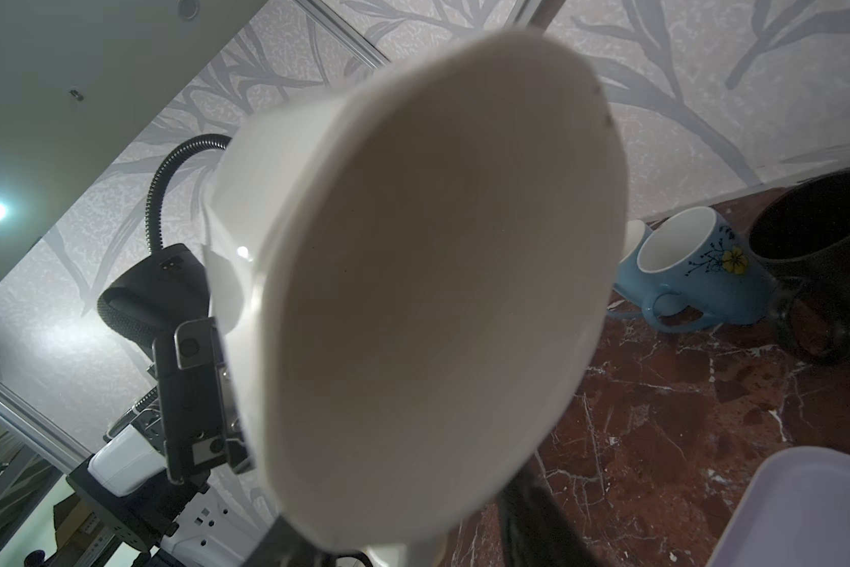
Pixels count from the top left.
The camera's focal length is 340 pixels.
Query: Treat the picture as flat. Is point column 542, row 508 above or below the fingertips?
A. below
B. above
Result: A
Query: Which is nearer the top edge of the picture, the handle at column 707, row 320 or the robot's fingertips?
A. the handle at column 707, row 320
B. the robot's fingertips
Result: A
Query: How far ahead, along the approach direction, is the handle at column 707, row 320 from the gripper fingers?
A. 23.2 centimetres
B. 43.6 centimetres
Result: A
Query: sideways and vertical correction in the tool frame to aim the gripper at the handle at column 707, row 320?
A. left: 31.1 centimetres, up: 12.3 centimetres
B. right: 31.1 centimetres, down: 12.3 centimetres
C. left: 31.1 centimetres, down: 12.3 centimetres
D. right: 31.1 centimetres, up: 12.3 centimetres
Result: B
